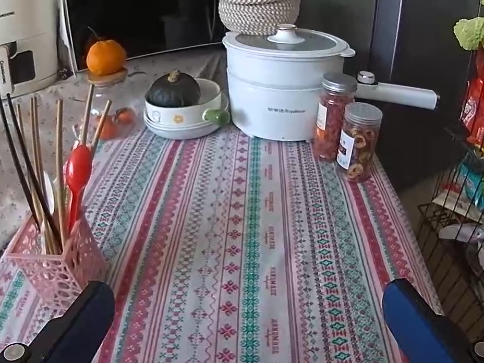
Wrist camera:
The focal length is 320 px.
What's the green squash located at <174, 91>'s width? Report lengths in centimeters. roughly 9.5 cm
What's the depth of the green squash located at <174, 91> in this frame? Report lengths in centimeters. It's about 55.4 cm away.
